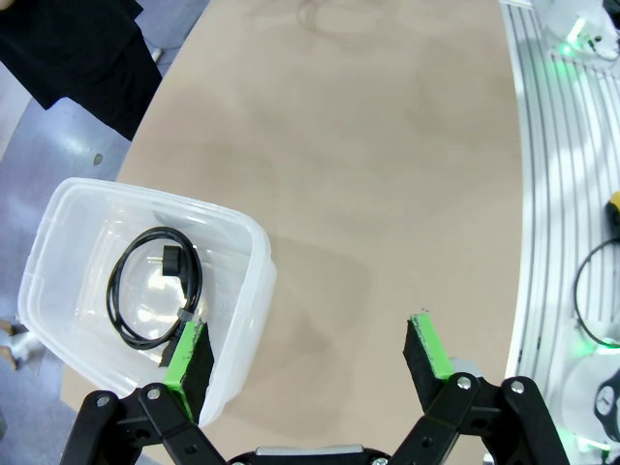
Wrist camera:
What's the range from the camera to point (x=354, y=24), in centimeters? Roughly 51.6 centimeters.
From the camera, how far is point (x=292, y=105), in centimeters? 48.4 centimeters, roughly.
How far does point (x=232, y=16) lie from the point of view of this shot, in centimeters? That's 58.8 centimeters.
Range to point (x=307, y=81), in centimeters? I'd say 49.3 centimeters.
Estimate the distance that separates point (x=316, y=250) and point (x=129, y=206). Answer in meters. Roughly 0.239 meters in a straight line.
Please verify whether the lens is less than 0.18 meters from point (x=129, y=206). no
